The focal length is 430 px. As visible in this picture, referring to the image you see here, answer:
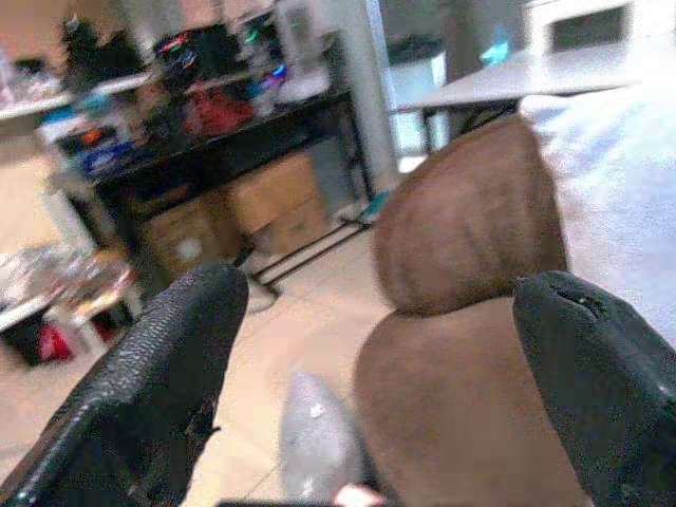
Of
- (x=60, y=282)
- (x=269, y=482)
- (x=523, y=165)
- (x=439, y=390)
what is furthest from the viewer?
(x=60, y=282)

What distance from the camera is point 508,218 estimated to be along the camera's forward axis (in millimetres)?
808

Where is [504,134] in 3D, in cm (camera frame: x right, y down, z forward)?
(31.5, -23.0, 82.6)

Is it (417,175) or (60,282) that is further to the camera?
(60,282)

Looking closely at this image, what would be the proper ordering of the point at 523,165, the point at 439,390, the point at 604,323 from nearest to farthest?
the point at 604,323 < the point at 439,390 < the point at 523,165

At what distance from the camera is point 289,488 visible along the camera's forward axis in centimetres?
70.4

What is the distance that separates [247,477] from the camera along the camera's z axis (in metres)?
1.045

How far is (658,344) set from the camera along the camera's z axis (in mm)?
66

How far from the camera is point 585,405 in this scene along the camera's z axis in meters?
0.073

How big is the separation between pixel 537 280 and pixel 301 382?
738mm

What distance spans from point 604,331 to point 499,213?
0.788 meters

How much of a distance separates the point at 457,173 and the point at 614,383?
31.28 inches

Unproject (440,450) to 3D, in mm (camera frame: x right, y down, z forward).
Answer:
(134, 265, 575)

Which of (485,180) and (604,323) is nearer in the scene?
(604,323)

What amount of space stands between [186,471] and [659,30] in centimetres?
156.8

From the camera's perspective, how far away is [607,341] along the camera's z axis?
69mm

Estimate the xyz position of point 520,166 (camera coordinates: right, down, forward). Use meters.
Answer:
(0.334, -0.163, 0.799)

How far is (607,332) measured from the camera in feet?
0.229

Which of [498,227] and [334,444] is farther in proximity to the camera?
[498,227]

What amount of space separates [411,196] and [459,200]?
91 mm

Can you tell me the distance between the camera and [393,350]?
2.597 feet

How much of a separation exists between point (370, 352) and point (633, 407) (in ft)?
2.575

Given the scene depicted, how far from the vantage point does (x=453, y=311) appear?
2.814 ft
